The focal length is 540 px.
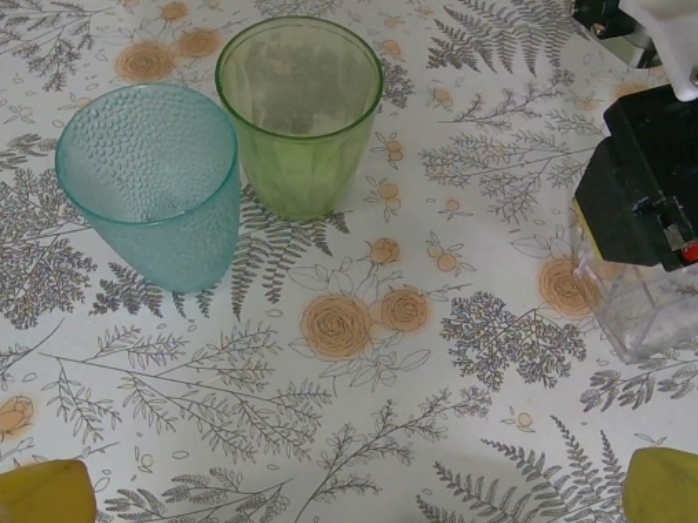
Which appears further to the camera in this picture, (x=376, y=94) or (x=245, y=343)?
(x=245, y=343)

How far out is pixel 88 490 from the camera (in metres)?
0.093

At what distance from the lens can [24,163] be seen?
0.340 m

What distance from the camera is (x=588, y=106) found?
40.2cm

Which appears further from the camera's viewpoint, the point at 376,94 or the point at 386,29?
the point at 386,29

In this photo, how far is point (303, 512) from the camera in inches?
10.27

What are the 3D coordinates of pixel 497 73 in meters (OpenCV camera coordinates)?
(0.112, -0.141, 0.409)

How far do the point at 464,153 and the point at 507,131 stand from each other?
0.040m

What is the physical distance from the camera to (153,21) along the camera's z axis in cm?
40.5

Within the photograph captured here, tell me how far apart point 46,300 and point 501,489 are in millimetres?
270

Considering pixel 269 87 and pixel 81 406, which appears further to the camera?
pixel 269 87

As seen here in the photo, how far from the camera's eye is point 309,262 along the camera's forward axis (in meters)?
0.324

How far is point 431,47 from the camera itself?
416mm

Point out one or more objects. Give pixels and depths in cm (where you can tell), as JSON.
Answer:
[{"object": "green cup", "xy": [299, 113], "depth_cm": 32.6}, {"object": "teal cup", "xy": [157, 182], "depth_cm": 29.9}, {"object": "clear plastic box", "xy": [673, 306]}]

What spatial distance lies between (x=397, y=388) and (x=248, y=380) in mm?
81

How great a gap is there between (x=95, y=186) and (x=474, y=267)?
21.6 centimetres

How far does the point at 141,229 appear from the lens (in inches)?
8.55

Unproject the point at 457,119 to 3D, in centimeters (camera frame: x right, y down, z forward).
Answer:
(7.7, -10.1, 38.6)
